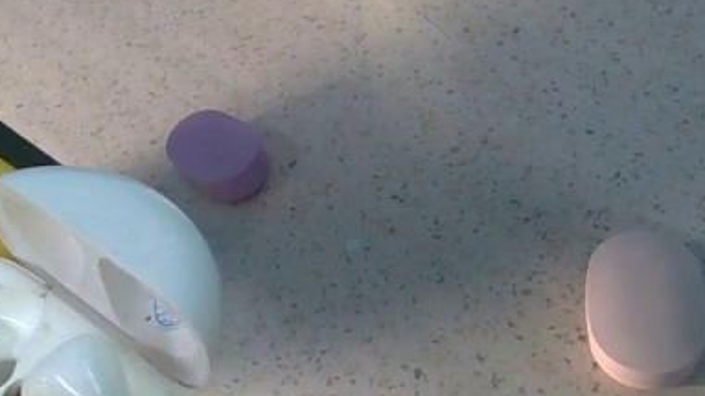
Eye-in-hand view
Q1. Regardless of apparent size in the photo, which is smaller, the lilac stub or the white stemmed earbud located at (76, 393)?
A1. the white stemmed earbud

Q2. Would a robot that picked up the white stemmed earbud and carried it to the lilac stub need to move it farther from the camera or closer to the camera?
A2. farther

Q3. Relative to the photo, should the lilac stub be pushed down or up so it arrives at the white stemmed earbud?
A3. down

